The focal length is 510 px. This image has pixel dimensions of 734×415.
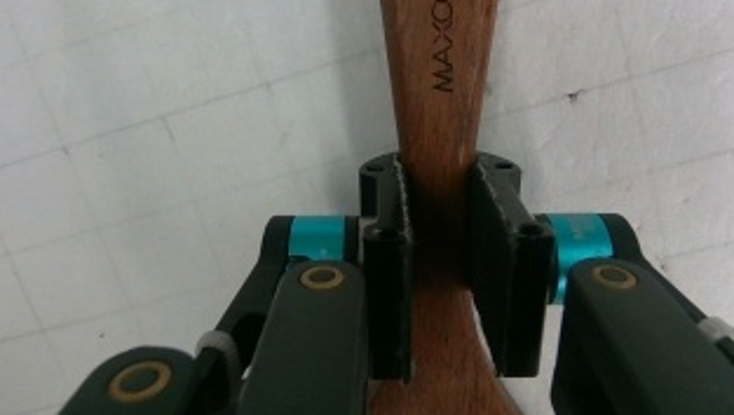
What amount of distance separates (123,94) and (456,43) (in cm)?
7.2

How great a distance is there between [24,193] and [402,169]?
0.088 metres

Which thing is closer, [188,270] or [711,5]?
[711,5]

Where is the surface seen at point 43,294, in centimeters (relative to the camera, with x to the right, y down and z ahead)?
(-7.5, 2.0, 12.1)

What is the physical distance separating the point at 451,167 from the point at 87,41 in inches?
3.10

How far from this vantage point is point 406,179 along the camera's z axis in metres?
0.084

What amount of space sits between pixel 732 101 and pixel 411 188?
0.224 ft

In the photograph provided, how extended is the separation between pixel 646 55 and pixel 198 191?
0.312 feet

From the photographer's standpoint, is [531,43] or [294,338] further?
[531,43]

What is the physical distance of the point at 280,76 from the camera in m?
0.102

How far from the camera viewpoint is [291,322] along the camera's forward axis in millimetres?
60

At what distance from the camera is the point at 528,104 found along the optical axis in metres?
0.100

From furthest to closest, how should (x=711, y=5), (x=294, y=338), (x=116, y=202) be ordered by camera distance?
1. (x=116, y=202)
2. (x=711, y=5)
3. (x=294, y=338)

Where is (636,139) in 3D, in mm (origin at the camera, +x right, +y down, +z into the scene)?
(54, -14, 100)

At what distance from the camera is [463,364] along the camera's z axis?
0.294 ft

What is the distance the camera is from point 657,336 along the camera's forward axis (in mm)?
55

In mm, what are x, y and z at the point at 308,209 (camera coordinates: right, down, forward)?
(-12, 0, 109)

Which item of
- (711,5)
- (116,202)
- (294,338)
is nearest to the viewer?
(294,338)

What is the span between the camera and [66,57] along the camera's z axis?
0.343 feet

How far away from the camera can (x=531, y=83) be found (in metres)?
0.098

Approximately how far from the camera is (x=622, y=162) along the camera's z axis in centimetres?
10.2

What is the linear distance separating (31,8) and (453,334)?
0.104 metres

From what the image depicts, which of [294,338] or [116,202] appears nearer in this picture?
[294,338]
